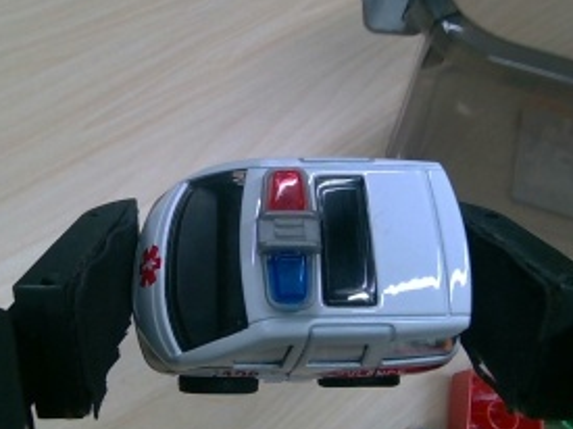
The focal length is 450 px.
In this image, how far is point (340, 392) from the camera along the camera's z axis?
219mm

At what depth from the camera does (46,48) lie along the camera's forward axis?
0.990 ft

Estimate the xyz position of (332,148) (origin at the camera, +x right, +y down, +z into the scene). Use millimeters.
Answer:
(27, -40, 279)

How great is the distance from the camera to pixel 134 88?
0.954ft

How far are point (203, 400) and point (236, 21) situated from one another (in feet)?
0.829

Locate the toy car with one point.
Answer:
(305,271)

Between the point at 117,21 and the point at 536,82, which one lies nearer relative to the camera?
the point at 536,82

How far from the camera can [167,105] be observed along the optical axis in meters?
0.286

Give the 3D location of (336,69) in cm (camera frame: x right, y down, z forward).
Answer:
(3.3, -9.7, 30.7)

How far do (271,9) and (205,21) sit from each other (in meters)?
0.050

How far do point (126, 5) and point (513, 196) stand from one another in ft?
0.950

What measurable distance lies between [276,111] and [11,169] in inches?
6.53

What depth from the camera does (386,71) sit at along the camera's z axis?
308 millimetres

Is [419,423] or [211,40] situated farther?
[211,40]

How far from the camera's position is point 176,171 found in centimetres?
26.5

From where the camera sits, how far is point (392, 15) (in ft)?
0.578

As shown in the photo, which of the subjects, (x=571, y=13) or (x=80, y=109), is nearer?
(x=80, y=109)

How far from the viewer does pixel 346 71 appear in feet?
1.006
